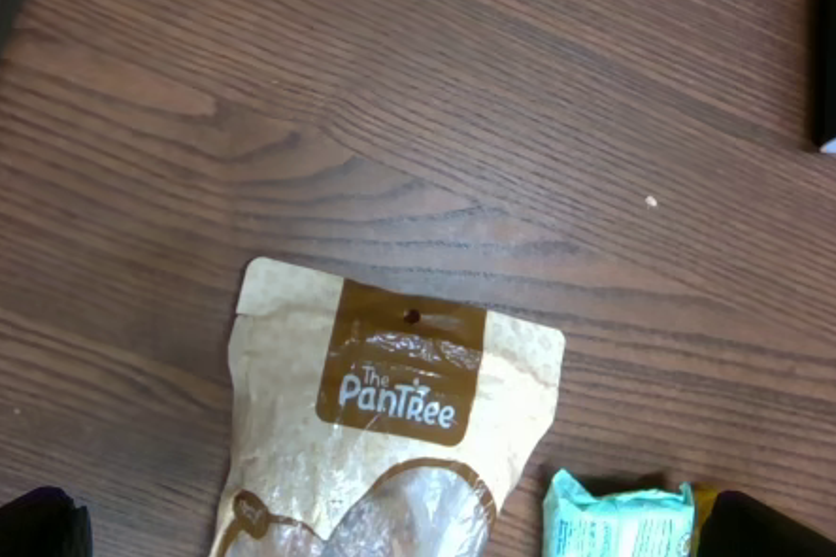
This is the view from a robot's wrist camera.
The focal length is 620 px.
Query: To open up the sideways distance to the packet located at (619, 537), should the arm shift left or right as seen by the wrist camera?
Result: Left
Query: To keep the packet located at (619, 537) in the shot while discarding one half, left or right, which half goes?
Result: Left
